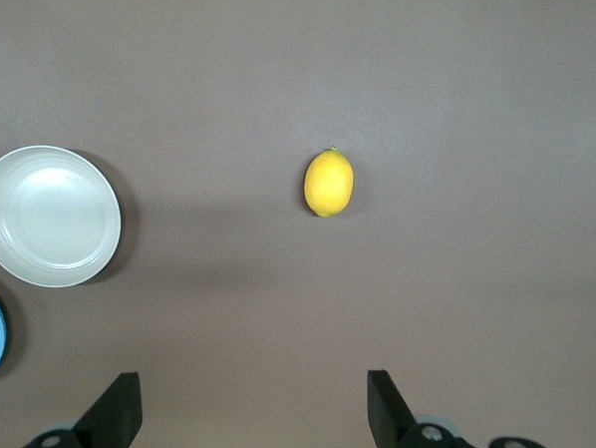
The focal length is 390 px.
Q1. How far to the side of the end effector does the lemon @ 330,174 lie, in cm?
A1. Estimate: 7.7 cm right.

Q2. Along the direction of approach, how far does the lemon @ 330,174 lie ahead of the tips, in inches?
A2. Looks like 13.3 in.

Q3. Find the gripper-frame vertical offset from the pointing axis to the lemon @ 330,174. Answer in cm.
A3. Move the gripper 10.0 cm up.

